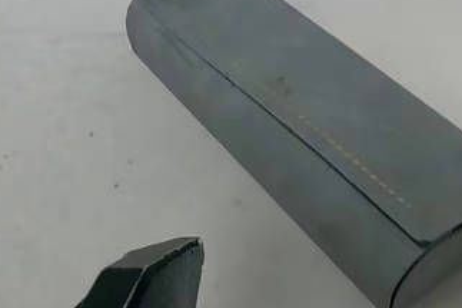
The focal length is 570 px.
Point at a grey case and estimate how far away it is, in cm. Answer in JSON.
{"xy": [394, 192], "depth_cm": 13.6}
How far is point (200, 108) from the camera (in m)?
0.17
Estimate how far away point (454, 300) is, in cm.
15.2
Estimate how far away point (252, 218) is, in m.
0.17
